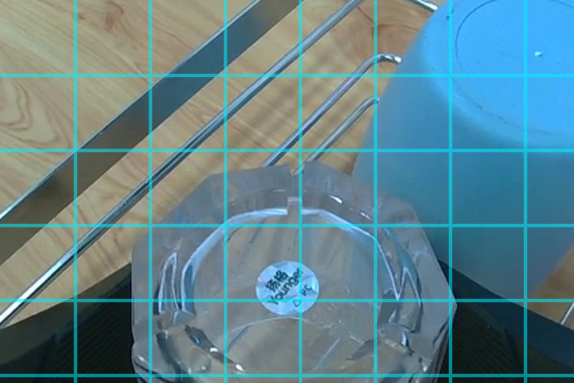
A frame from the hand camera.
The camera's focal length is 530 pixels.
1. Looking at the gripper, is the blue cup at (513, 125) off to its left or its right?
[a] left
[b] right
b
